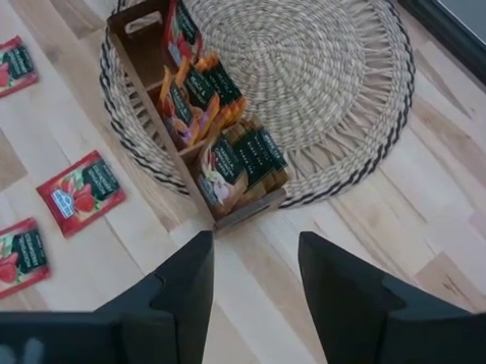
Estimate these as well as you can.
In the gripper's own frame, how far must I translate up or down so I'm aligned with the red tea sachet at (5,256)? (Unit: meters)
0.130 meters down
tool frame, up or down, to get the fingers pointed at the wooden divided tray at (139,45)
up
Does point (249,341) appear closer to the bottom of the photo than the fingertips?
yes
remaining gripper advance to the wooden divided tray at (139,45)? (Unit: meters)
~0.303 meters
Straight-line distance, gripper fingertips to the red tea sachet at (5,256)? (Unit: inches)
~13.0 inches
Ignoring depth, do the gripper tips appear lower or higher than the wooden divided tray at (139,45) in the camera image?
lower
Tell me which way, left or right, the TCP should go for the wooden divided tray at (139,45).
left
